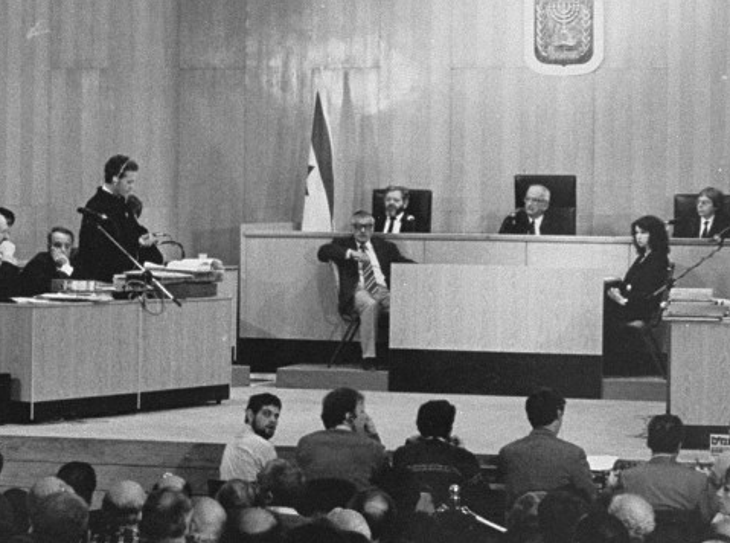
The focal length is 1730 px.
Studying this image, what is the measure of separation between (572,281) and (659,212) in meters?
3.65

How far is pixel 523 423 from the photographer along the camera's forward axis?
928 centimetres

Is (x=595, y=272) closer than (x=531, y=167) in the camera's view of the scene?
Yes

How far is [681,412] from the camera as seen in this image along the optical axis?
28.5ft

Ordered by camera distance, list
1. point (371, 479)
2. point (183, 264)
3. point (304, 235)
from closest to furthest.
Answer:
point (371, 479) → point (183, 264) → point (304, 235)

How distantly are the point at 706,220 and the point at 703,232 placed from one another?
0.29ft

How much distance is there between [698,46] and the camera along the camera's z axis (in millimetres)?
13630

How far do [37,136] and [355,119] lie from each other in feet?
8.70

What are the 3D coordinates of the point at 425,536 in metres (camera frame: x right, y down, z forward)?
(0.16, 0.72, 4.72)

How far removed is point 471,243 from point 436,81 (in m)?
2.34

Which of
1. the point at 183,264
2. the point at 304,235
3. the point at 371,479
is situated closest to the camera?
the point at 371,479

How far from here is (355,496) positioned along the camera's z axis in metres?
5.22

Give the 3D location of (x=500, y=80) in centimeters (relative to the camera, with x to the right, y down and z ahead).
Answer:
(109, -154, 1395)

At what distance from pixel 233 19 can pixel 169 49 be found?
23.3 inches

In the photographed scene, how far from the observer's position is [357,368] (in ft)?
37.7

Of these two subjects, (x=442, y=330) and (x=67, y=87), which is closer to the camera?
(x=442, y=330)

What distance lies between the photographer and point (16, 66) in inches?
564

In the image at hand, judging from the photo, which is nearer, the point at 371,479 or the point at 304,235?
the point at 371,479

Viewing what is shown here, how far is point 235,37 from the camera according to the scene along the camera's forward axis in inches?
565

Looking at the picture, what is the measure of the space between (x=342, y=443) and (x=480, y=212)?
7.76 meters

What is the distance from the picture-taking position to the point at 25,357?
8666mm

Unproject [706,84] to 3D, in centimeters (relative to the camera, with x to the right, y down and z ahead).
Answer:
(267, -146, 1361)

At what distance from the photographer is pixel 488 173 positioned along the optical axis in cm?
1393
